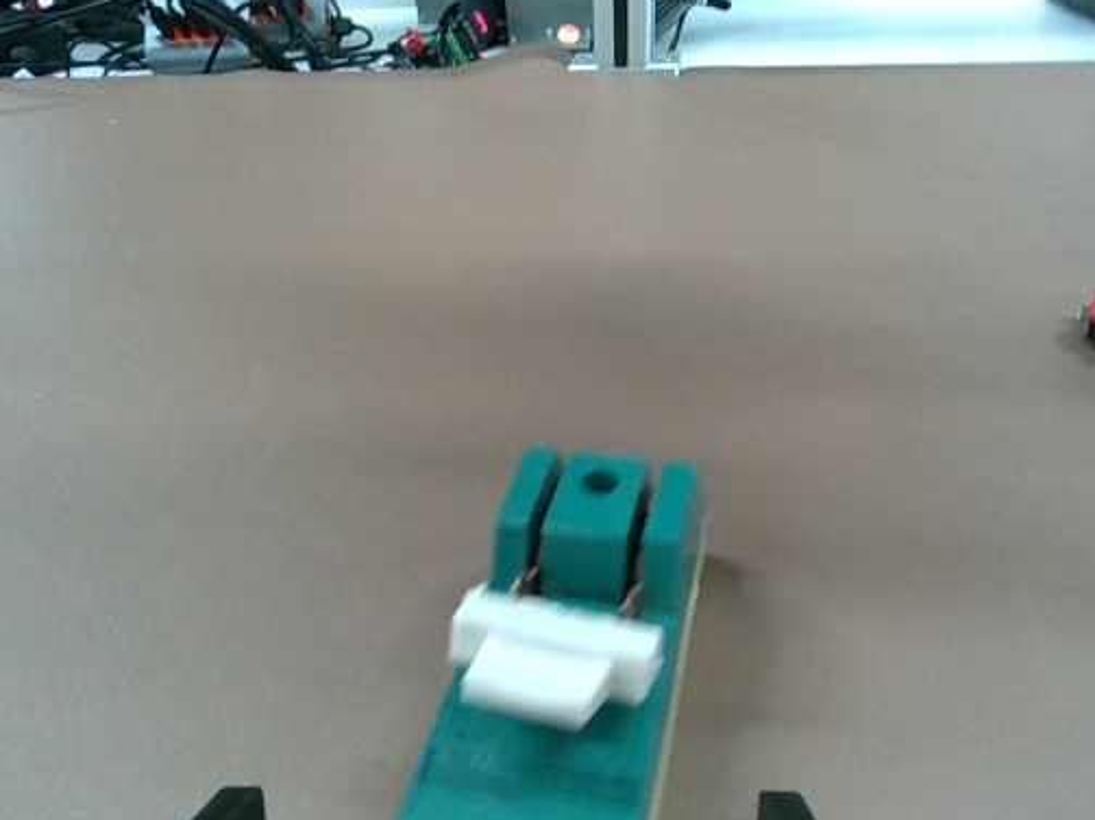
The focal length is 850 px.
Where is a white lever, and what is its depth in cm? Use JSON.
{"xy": [551, 655], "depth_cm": 15.6}
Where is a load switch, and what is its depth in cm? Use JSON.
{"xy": [547, 751], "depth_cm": 15.8}
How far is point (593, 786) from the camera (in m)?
0.15
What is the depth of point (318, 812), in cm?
18.4
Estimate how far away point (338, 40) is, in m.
0.75
